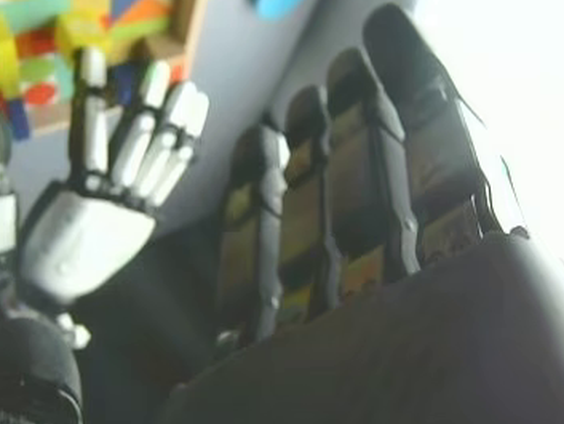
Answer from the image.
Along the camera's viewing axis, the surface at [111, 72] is 0.414 m out.
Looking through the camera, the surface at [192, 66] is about 0.487 m away.
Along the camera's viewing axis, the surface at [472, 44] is 0.387 m out.
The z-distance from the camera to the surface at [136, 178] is 0.367 m.
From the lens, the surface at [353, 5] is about 0.467 m away.
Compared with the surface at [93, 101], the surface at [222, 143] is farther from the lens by 0.327 m.
